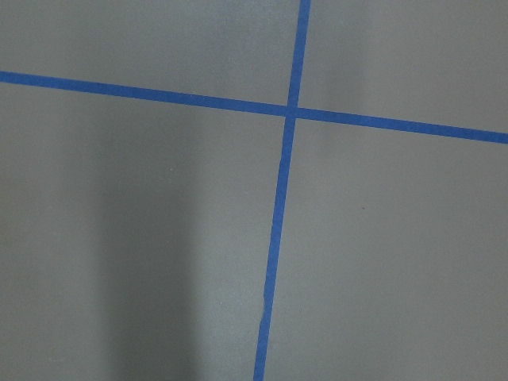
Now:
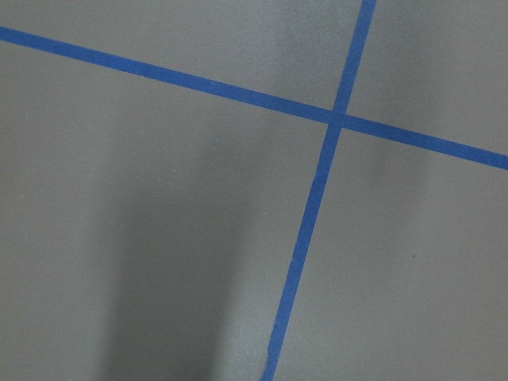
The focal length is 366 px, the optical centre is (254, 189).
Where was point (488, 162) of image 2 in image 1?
[408, 129]
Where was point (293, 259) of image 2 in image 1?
[273, 224]
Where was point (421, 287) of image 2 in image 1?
[371, 231]
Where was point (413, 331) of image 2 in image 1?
[370, 264]
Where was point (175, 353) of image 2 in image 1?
[192, 311]
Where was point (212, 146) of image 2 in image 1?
[197, 146]
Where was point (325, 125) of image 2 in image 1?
[283, 117]
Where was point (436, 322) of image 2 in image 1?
[386, 255]
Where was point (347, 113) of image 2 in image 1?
[298, 106]
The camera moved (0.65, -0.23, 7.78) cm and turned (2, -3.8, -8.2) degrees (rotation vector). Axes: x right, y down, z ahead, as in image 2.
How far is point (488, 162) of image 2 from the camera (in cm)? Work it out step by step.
In image 1: (408, 129)
Lens distortion: small
With the camera's turn undone = (408, 129) rotated by (-2, 3.8, 8.2) degrees = (443, 165)
Parallax in x = 443 - 488 = -45 px
Pixels from centre = 443 - 254 = 189 px
Depth = (focal length * move right - pixels from centre * move ahead) / parallax = (366 * 0.65 - 189 * 7.78) / (-45) = (237.9 - 1470.42) / (-45) = -1232.52 / (-45) = 27.4 cm
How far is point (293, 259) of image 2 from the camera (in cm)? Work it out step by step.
In image 1: (273, 224)
Lens distortion: small
With the camera's turn undone = (273, 224) rotated by (-2, 3.8, 8.2) degrees = (291, 241)
Parallax in y = 241 - 259 = -18 px
Pixels from centre = 241 - 189 = 52 px
Depth = (focal length * move down - pixels from centre * move ahead) / parallax = (366 * (-0.23) - 52 * 7.78) / (-18) = (-84.18 - 404.56) / (-18) = -488.74 / (-18) = 27.2 cm
